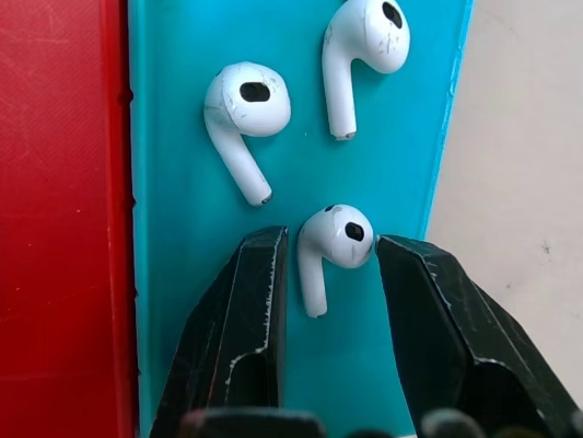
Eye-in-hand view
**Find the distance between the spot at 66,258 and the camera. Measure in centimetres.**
It's 8.7 centimetres away.

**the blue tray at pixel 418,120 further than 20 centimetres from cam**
No

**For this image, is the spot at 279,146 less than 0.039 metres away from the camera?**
No

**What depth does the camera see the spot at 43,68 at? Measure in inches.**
About 3.0 inches.

